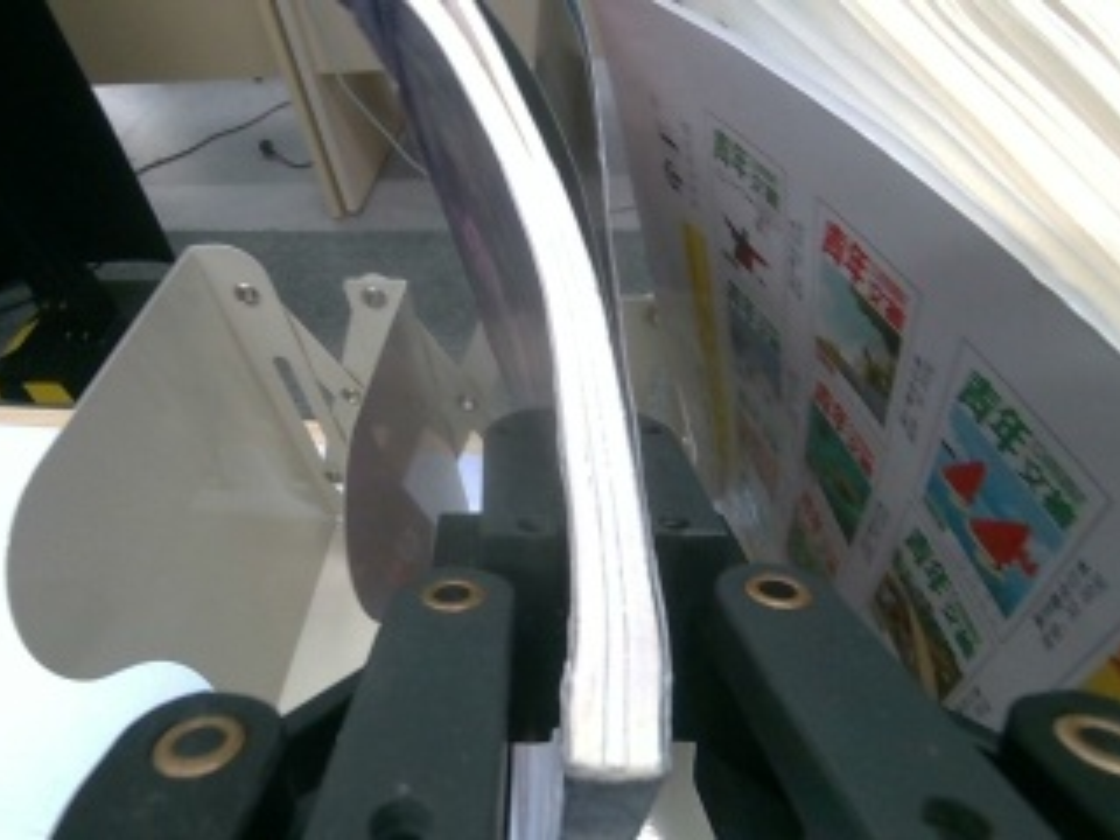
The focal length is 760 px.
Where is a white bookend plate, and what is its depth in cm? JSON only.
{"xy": [183, 509], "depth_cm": 26.4}
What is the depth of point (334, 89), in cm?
157.3
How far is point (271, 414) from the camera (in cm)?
31.9
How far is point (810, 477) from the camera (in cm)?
16.1
